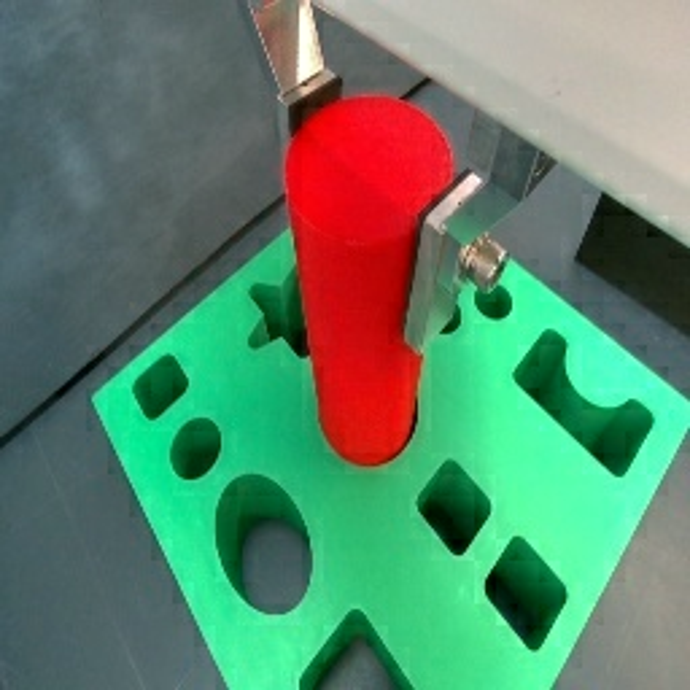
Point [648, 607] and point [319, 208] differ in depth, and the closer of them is point [319, 208].
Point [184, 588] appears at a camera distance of 7 inches.
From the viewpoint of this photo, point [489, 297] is 10 inches away.
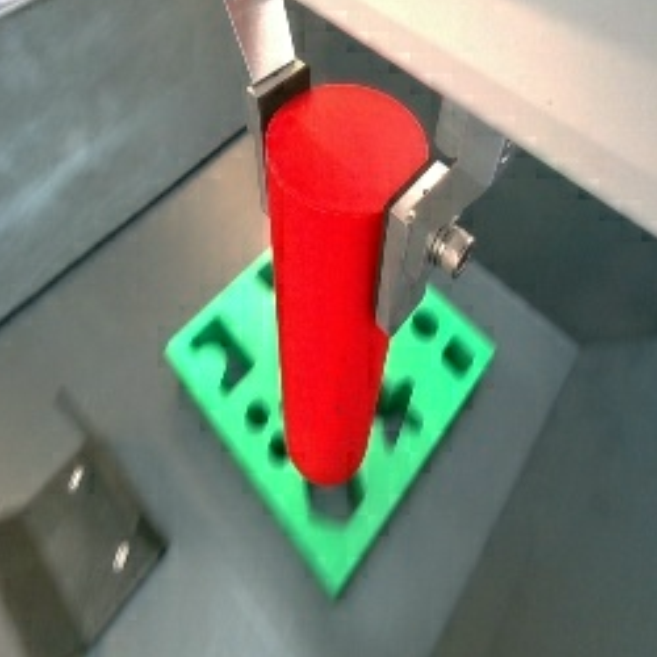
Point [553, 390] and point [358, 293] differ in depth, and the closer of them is point [358, 293].
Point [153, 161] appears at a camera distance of 21 inches.
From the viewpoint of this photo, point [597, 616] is 11 inches away.
